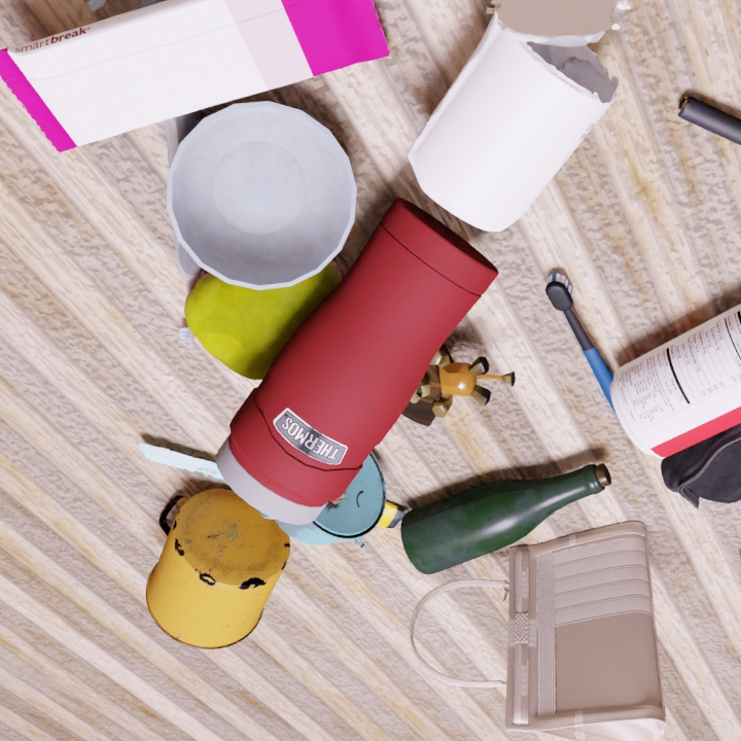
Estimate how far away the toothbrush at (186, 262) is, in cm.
59.9
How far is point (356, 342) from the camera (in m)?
0.552
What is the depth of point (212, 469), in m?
0.759
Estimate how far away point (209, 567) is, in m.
0.735
